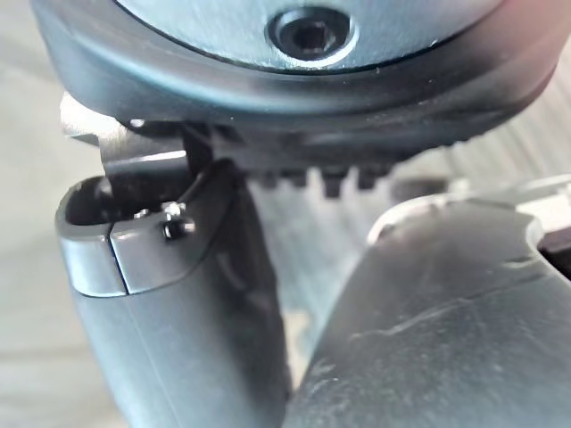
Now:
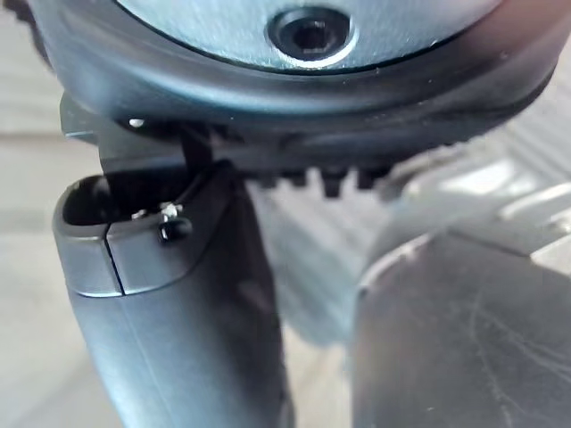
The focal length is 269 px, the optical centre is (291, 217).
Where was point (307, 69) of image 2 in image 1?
moved
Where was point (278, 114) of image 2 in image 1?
on the gripper
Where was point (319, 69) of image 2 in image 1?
moved
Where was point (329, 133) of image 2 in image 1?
on the gripper
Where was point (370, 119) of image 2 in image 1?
on the gripper
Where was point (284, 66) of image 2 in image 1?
moved
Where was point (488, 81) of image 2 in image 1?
on the gripper
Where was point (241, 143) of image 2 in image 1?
on the gripper
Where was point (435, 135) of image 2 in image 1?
on the gripper
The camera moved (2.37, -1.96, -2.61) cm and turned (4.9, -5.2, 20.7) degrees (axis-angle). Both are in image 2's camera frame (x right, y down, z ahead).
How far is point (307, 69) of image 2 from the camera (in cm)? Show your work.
Match in image 1: it moved, so can't triangulate
Depth by eye ≈ 5.2 cm
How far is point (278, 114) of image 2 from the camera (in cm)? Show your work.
Match in image 1: it moves with the camera, so can't triangulate
Depth by eye ≈ 5.7 cm
